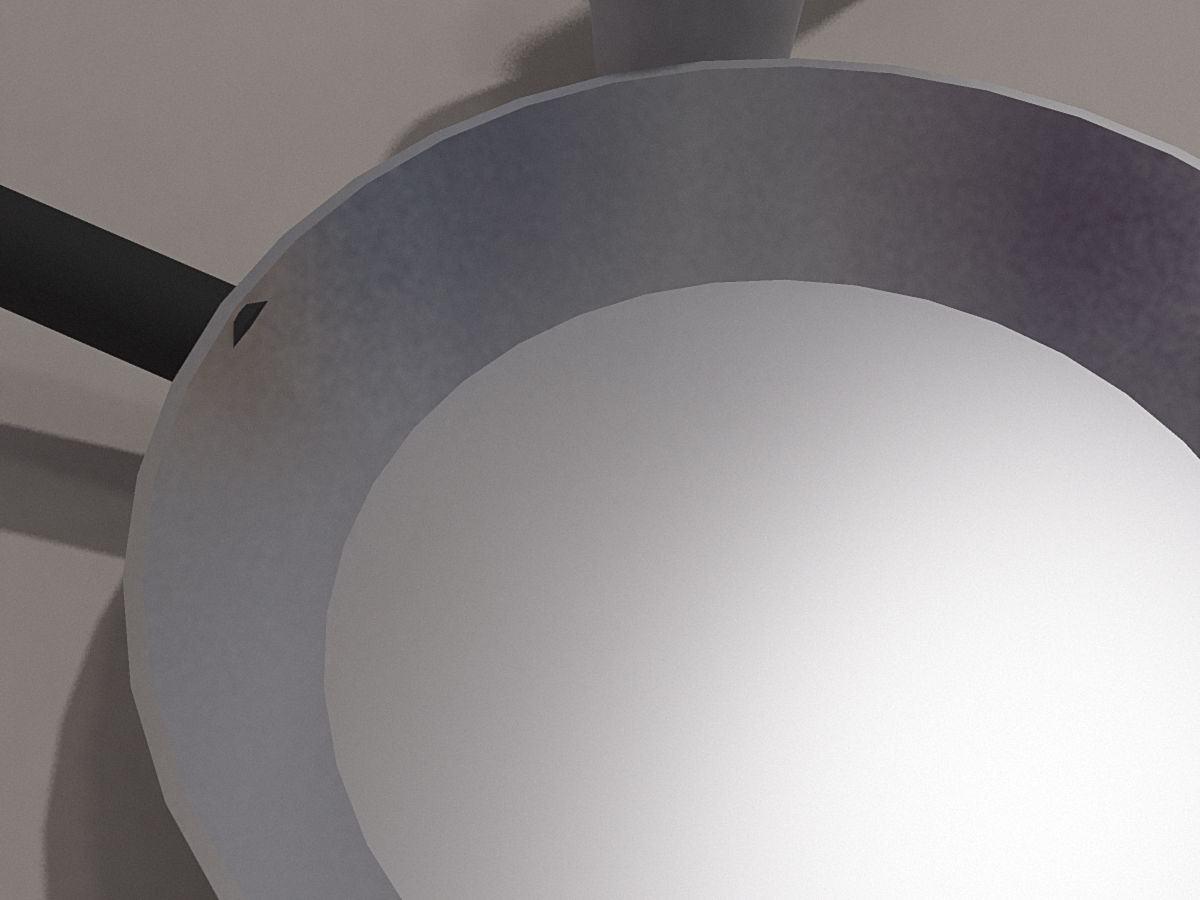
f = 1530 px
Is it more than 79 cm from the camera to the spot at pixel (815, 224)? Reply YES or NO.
NO
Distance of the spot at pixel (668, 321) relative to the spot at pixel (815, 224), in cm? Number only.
4.0
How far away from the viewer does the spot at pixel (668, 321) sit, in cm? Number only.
34.1
